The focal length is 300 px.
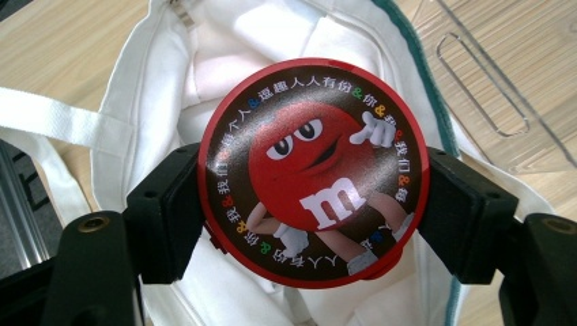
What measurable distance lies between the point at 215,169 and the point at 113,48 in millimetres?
295

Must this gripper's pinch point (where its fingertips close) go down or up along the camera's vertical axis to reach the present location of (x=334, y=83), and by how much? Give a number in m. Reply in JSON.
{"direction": "up", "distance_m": 0.031}

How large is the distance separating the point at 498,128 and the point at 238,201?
0.846 ft

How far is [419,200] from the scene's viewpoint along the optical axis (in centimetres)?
8.6

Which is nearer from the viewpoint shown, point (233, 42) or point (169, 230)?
point (169, 230)

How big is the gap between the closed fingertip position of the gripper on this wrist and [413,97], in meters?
0.12

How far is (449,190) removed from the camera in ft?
0.26

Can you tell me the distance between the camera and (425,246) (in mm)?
170

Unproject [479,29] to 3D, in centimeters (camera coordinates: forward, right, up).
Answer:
(26.5, 17.3, 12.2)

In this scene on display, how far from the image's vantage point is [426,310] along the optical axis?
163 mm

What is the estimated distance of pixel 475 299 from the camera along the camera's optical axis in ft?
0.78

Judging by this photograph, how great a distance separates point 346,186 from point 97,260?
62 millimetres

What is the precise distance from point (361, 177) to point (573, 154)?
26.7cm

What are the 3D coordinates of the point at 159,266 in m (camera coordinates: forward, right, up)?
(0.072, -0.032, -0.026)

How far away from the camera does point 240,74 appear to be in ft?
0.84

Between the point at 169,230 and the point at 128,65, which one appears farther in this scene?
the point at 128,65

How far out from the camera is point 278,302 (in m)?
0.21

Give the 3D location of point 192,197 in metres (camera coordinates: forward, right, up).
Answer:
(0.085, -0.028, -0.010)

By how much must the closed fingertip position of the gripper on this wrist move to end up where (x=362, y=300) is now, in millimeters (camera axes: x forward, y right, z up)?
(111, 47, -98)

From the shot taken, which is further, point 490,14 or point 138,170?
point 490,14

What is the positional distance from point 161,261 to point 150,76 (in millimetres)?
194

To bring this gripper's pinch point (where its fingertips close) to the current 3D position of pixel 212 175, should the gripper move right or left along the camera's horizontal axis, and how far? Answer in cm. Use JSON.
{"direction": "left", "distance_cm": 3.2}

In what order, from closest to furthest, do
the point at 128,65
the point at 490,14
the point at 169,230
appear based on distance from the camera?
the point at 169,230 → the point at 128,65 → the point at 490,14

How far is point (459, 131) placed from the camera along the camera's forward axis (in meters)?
0.25

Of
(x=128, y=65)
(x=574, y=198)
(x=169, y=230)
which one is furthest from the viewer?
(x=574, y=198)

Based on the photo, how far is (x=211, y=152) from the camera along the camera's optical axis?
88mm

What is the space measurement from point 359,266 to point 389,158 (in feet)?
0.11
